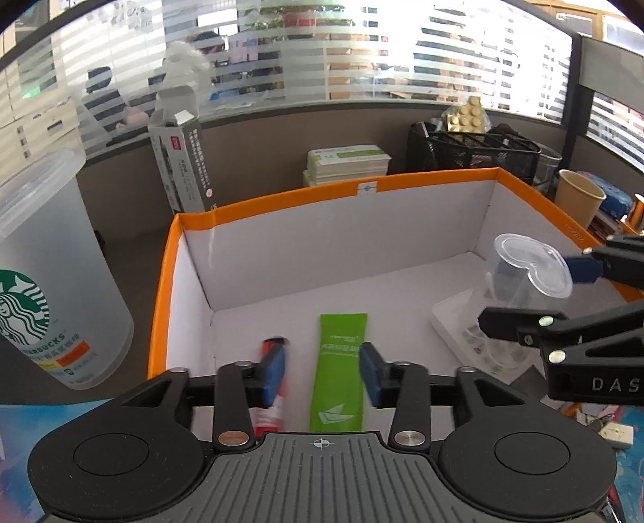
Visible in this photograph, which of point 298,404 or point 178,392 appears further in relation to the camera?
point 298,404

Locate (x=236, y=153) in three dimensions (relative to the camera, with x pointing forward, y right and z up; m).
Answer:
(0.344, -0.110, 0.157)

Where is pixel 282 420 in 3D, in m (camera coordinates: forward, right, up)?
(0.186, -0.027, -0.096)

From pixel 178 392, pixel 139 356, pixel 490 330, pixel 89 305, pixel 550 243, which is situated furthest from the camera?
pixel 139 356

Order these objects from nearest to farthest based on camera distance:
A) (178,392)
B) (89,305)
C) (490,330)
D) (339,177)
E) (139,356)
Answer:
(178,392) < (490,330) < (89,305) < (139,356) < (339,177)

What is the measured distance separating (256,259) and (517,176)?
14.07 inches

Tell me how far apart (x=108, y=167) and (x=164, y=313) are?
1.008 feet

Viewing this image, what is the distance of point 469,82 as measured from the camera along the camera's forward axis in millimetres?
340

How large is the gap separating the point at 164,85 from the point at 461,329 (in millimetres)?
403

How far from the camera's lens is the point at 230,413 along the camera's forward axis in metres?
0.07

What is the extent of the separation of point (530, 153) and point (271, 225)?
35.7 centimetres

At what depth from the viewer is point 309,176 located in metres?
0.36

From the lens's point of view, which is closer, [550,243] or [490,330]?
[490,330]

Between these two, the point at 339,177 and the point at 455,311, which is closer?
the point at 455,311

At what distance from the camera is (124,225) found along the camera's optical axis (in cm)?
35.9

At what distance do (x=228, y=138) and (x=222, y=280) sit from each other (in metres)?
0.20

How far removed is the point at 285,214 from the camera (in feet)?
0.70

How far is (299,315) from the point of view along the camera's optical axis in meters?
0.26

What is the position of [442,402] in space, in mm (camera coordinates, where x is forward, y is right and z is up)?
(87, 39, -40)

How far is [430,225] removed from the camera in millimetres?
261

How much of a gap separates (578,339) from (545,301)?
4.4 centimetres

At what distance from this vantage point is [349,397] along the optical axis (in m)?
0.18

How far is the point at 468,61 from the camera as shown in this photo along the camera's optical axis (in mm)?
316
